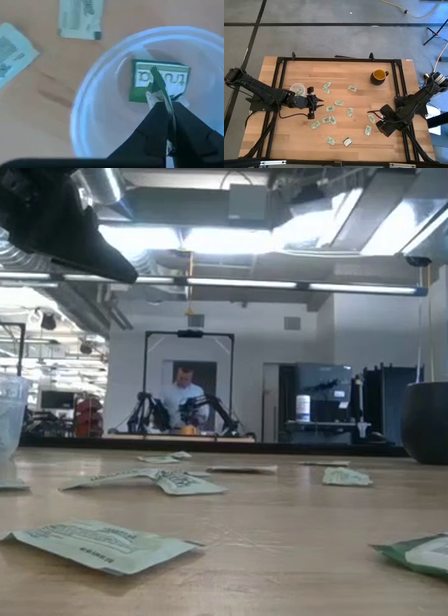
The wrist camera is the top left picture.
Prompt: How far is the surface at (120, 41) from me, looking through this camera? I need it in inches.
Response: 7.4 in

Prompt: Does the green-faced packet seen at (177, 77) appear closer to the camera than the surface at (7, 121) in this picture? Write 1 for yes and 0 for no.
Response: 1

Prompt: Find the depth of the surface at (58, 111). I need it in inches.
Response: 8.3 in

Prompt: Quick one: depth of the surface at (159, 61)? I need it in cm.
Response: 18.7 cm

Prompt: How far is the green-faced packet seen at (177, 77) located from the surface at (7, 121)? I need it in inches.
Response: 6.1 in

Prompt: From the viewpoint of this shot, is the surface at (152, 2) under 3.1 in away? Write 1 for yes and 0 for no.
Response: 0

